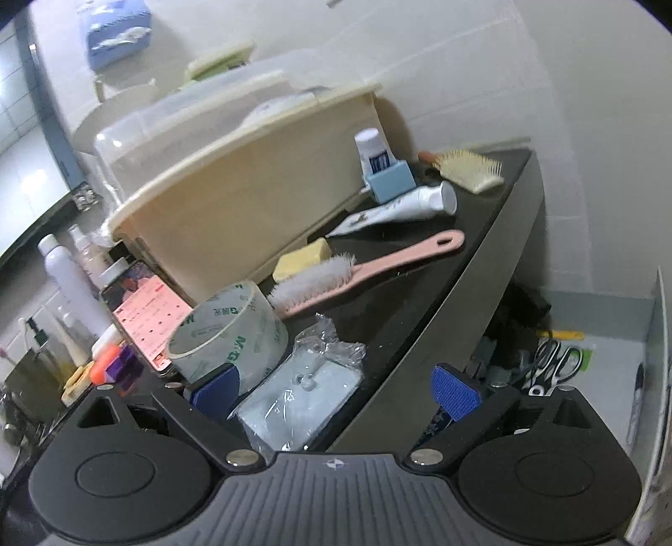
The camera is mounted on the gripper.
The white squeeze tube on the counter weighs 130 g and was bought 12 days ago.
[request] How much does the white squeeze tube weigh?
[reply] 130 g
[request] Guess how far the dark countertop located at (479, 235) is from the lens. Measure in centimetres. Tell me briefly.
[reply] About 22.2 cm from the camera.
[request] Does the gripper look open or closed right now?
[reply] The gripper is open, with its two blue-padded jaws apart.
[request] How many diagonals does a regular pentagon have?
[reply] A regular pentagon has five diagonals.
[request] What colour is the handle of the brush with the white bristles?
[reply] The handle of that brush is pink.
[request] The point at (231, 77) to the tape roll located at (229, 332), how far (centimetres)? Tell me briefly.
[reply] It's about 35.7 cm.
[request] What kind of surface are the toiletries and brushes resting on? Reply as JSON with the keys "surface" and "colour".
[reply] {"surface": "countertop", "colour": "black"}
